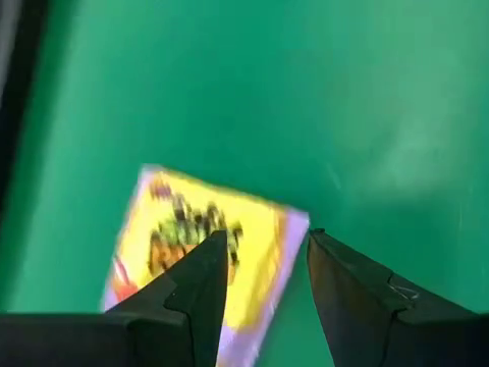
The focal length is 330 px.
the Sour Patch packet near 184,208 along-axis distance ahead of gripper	3.7 centimeters
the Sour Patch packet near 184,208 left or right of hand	Left
